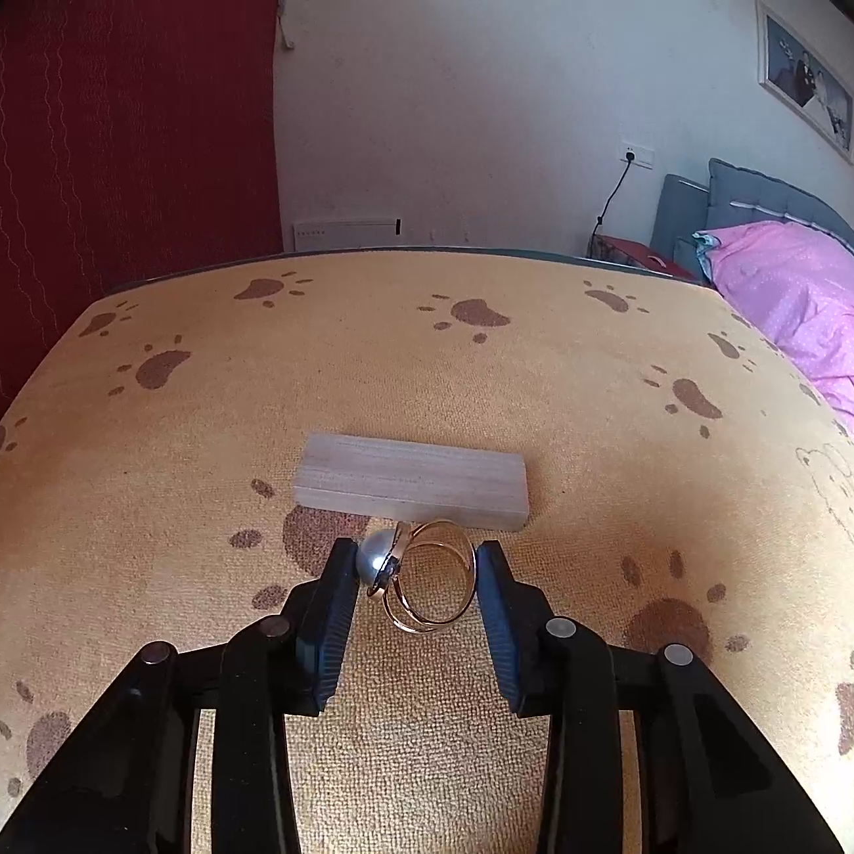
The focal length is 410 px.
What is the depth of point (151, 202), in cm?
41.3
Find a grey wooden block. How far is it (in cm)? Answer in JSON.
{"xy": [404, 481], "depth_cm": 15.2}
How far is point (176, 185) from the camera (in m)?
0.477
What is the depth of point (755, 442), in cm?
20.3
